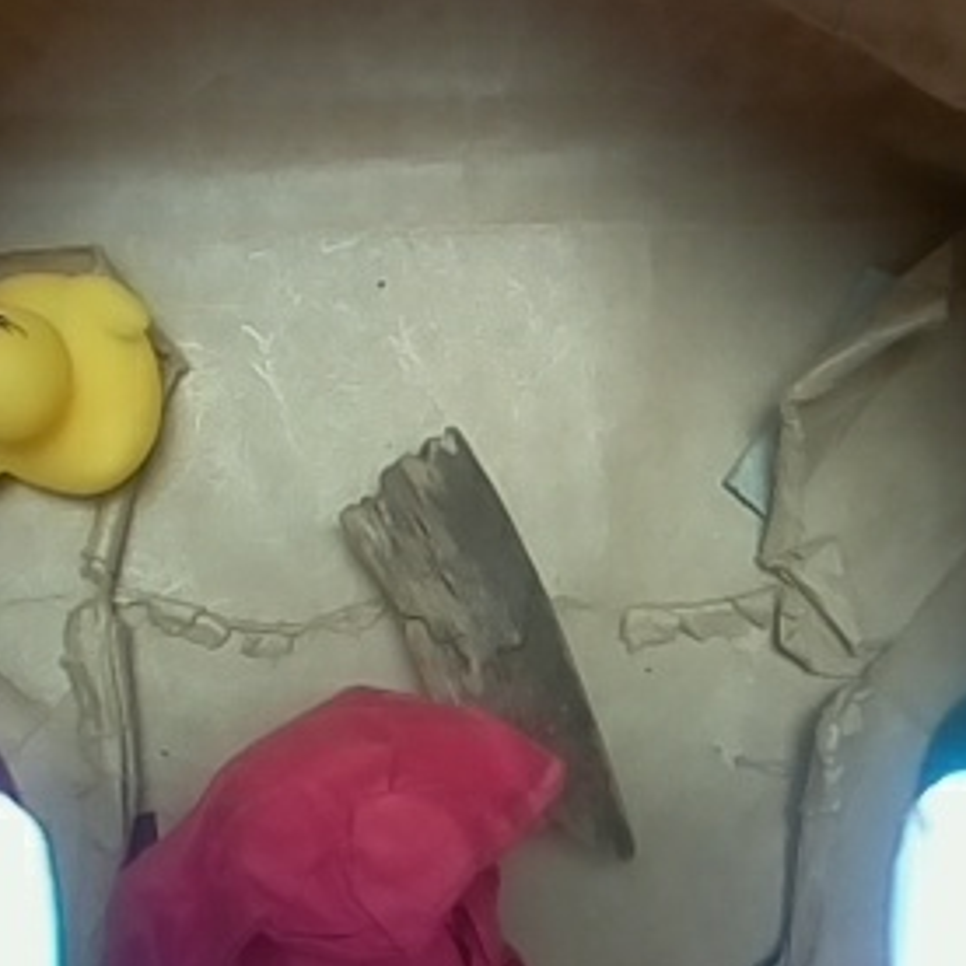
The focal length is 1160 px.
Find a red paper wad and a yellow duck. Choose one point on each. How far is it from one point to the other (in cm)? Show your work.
Red paper wad: pixel (334, 890), depth ≈ 13.0 cm
Yellow duck: pixel (50, 383), depth ≈ 16.2 cm
Offset in the image plane ≈ 7.2 cm
Depth offset = 16.2 - 13.0 = 3.2 cm
Total distance = √(offset in the image plane² + depth offset²) = √(7.2² + 3.2²) = 7.9 cm
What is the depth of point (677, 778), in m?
0.18
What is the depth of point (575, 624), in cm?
18.5
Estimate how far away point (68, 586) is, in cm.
17.8
